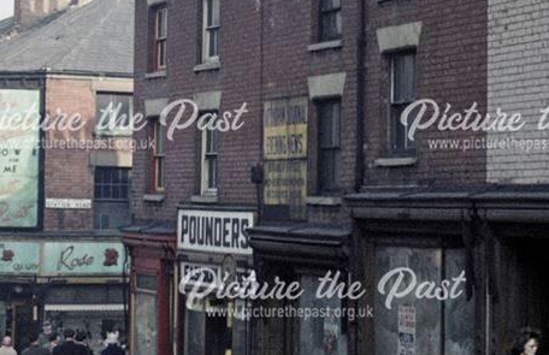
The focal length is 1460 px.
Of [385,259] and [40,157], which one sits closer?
[385,259]

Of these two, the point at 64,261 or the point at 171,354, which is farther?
the point at 64,261

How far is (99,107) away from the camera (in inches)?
1770

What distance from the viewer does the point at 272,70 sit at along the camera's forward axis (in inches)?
1091

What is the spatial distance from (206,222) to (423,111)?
8354mm

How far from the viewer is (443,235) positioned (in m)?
21.4

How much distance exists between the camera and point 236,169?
29.1 meters

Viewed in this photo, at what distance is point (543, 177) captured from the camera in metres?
19.5

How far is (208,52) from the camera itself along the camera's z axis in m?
30.8

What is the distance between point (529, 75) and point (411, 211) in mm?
3292

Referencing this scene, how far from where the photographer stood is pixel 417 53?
2282 cm

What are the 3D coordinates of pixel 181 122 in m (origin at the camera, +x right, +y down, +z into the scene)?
(-2.03, -1.21, 31.75)

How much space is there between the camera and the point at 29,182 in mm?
44411

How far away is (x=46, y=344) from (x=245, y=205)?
550 cm

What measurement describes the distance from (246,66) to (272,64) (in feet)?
3.99

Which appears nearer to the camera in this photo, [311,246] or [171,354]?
[311,246]

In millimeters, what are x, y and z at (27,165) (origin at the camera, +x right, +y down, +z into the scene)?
(-7484, -371, 44395)

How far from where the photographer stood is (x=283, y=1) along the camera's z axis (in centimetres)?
2733

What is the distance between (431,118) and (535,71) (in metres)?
2.92

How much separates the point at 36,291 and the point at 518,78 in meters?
27.2

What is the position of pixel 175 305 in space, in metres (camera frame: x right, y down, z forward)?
(-2.15, 2.76, 31.76)

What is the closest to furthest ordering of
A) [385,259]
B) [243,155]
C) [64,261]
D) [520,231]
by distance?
[520,231] < [385,259] < [243,155] < [64,261]

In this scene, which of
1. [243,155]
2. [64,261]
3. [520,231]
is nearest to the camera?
[520,231]
